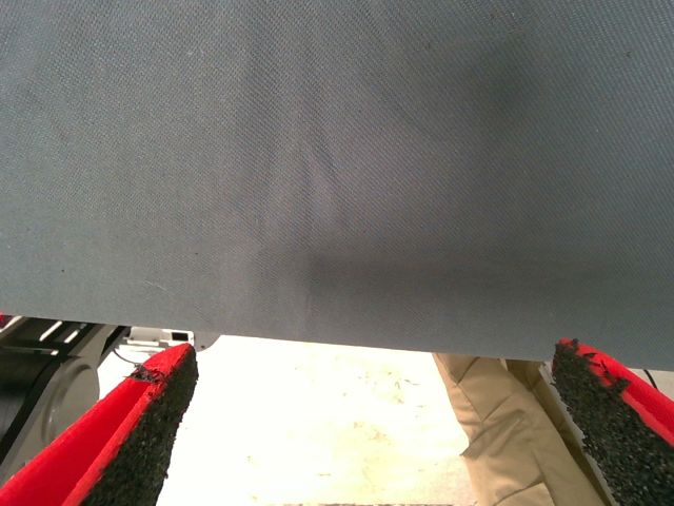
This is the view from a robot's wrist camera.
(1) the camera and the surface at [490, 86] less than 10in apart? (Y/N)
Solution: Y
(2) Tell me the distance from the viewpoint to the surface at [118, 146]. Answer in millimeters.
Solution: I'd say 132mm.
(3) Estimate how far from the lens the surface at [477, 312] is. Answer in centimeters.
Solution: Close to 17.8cm.
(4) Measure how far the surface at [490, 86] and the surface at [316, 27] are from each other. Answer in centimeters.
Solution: Best guess: 5.6cm.
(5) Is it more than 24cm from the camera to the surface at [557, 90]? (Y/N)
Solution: N
